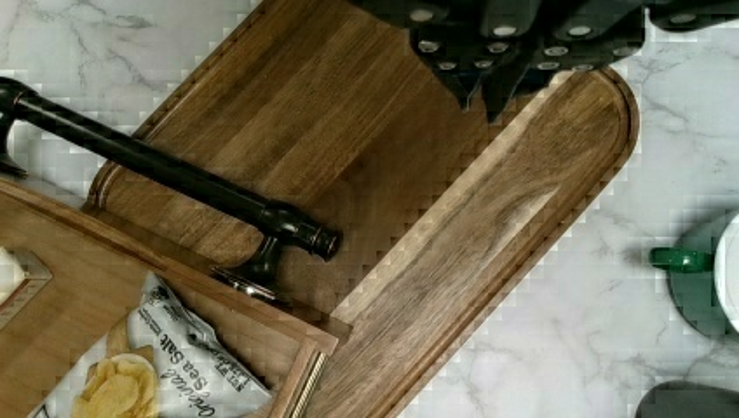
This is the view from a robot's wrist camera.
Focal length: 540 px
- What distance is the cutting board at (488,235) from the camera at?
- approx. 43 centimeters
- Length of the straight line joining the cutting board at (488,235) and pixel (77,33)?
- approx. 41 centimeters
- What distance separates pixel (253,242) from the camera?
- approx. 44 centimeters
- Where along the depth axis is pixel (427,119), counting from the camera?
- approx. 44 centimeters
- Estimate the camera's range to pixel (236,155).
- approx. 45 centimeters
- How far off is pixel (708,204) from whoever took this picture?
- approx. 43 centimeters
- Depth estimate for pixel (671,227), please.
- approx. 43 centimeters
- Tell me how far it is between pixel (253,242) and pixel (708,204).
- approx. 37 centimeters
